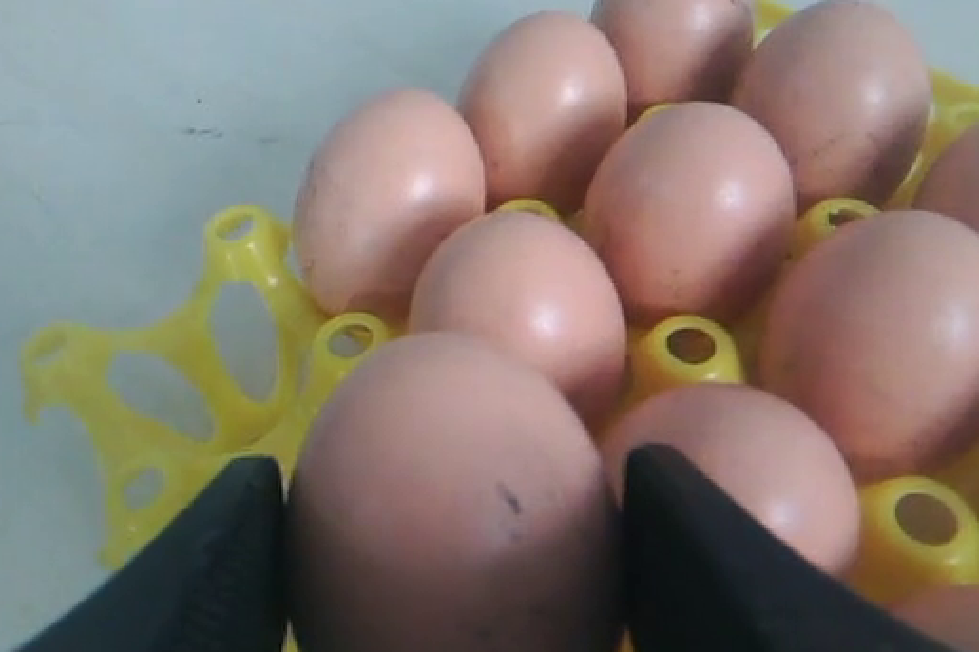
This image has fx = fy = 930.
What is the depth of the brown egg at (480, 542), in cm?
10.8
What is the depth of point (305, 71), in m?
0.340
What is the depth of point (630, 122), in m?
0.235
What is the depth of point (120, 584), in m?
0.086
